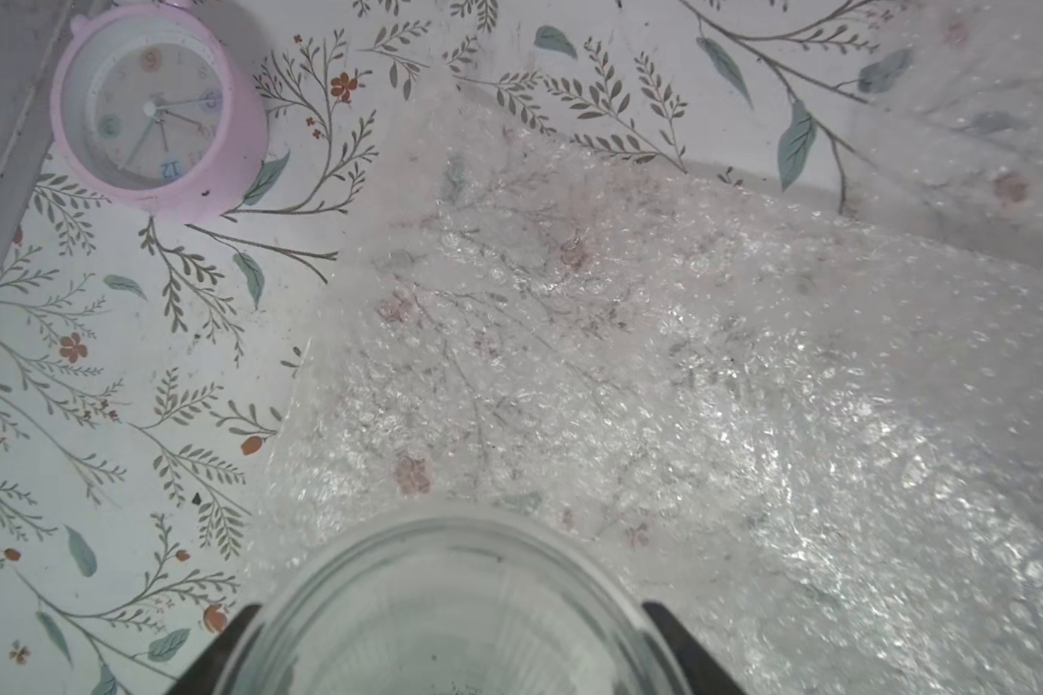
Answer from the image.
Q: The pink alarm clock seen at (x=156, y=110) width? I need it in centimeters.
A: Close to 8.8 centimeters.
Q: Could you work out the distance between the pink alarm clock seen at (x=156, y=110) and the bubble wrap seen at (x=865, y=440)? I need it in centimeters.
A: ~34.8 centimeters
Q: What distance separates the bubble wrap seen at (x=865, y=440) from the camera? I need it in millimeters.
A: I'd estimate 226 millimeters.
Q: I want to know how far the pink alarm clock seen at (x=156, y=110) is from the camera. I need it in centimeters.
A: 22.5 centimeters from the camera.
